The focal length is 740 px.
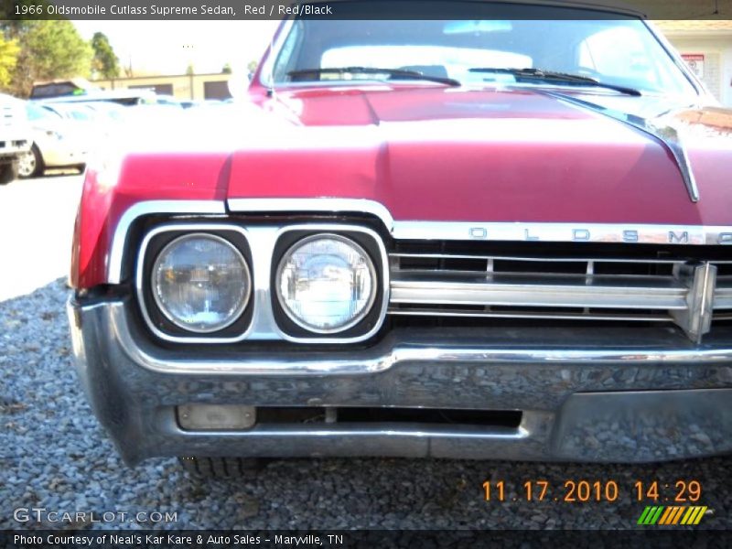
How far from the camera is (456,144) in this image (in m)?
1.68

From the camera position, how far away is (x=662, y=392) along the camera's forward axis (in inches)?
65.4

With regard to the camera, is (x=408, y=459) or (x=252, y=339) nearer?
(x=252, y=339)

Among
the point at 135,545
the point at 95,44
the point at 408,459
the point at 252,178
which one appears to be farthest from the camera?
the point at 95,44

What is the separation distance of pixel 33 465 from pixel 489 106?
6.64ft

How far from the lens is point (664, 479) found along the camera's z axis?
246 cm

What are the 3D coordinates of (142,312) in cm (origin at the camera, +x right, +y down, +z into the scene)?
(-49, 8, 162)

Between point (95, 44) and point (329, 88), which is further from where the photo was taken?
point (95, 44)

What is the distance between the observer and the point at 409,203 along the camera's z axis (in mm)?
1574

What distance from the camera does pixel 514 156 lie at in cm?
164

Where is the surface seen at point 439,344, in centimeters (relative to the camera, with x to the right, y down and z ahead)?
(16, 15, 161)

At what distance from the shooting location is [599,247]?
1.65m

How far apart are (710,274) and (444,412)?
67 cm

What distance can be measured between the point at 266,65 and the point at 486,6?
0.95 metres

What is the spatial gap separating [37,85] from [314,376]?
29.0m

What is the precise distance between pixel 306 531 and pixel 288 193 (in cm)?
110

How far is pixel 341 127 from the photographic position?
182 centimetres

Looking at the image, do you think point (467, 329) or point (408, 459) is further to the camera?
point (408, 459)

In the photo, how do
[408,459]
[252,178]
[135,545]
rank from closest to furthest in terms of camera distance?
[252,178]
[135,545]
[408,459]

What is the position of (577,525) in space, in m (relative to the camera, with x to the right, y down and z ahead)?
(0.63, 0.75, 2.22)

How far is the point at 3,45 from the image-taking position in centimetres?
2855

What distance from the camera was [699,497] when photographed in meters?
2.35

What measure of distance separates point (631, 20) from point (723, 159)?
185cm
